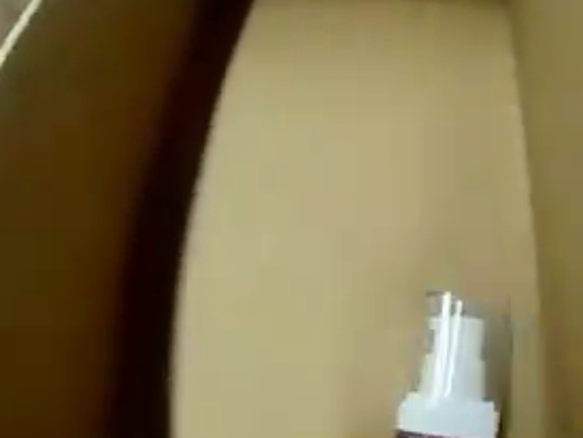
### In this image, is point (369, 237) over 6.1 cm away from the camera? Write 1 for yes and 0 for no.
1

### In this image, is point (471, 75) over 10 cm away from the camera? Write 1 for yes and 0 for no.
1

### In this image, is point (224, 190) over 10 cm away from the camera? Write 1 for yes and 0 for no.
1

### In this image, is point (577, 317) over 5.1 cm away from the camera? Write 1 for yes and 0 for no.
1

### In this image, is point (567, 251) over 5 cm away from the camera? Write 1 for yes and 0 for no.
1

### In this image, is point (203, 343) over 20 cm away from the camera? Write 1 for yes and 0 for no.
0

